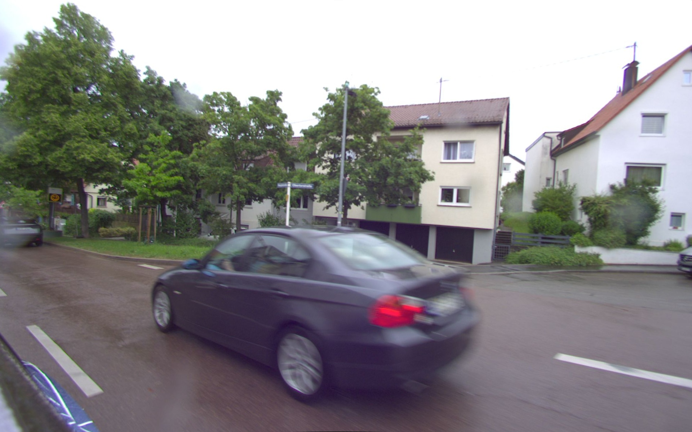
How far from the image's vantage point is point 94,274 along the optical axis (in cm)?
938

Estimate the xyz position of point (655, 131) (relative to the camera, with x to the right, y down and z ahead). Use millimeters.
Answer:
(17750, -4587, 20253)

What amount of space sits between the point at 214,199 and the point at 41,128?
1298 cm

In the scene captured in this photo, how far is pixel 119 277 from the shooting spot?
8.93 metres

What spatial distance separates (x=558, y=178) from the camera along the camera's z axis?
91.3 ft

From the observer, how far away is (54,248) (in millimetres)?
17880

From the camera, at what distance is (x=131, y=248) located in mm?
15401

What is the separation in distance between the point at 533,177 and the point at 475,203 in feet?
43.1

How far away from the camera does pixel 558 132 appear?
2818 centimetres

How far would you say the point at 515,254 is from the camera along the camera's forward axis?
832 inches

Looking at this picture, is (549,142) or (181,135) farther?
(549,142)

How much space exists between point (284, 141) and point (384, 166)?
7.09m

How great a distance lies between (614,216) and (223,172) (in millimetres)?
20388

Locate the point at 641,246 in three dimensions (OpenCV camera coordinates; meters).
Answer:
(15.68, 1.59, 18.76)

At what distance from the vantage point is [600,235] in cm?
1900

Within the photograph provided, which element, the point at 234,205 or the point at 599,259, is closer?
the point at 599,259

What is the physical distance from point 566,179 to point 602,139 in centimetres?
635

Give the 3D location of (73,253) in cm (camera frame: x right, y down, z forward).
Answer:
(-1125, 159, 1513)

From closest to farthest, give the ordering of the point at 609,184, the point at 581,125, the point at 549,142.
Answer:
the point at 609,184, the point at 581,125, the point at 549,142

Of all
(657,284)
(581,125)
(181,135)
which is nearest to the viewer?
(657,284)

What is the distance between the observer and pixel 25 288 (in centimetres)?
744

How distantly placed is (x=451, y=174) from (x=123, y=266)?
1804cm
